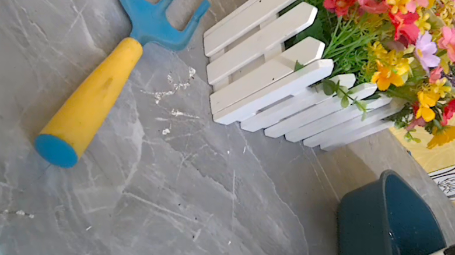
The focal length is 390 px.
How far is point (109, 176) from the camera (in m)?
0.25
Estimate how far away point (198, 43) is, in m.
0.37
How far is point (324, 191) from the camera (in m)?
0.44
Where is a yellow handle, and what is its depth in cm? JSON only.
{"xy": [65, 138], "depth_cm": 21.3}
